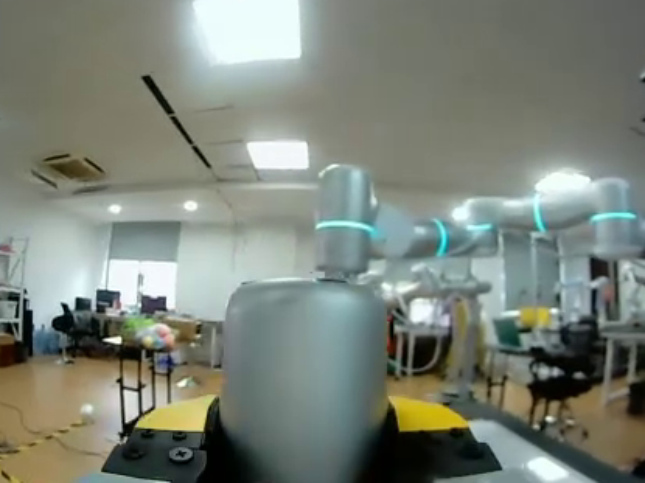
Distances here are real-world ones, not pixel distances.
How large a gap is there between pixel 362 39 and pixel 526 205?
1.680m

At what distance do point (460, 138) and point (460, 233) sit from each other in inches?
104.90

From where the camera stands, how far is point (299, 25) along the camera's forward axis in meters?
1.647

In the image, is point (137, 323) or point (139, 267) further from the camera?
point (139, 267)

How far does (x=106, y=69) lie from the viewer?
1804mm

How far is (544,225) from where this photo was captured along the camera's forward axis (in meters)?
0.686

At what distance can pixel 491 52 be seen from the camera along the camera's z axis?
1.787 m

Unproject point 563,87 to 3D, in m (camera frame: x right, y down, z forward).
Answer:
(1.964, -1.274, 1.926)

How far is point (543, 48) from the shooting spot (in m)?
1.610

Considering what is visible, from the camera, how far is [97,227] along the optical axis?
5.337 meters

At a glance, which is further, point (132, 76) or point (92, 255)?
point (92, 255)

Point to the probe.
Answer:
[303, 370]

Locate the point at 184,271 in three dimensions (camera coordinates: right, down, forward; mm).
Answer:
(-2405, 500, 5372)

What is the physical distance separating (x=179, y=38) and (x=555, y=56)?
258.7 cm

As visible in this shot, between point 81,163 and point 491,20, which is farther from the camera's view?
point 81,163

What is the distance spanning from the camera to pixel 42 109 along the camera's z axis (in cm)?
200.3

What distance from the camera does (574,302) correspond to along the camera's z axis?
3.949 meters

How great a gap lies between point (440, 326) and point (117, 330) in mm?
5085
